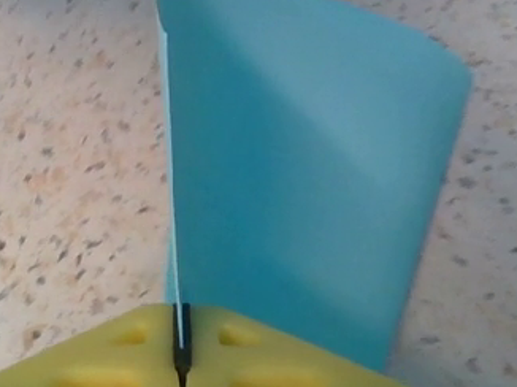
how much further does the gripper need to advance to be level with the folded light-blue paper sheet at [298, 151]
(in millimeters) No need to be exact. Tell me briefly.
Still 68 millimetres.
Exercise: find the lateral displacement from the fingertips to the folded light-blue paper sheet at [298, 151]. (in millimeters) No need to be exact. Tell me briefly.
Estimate: 29 millimetres right.
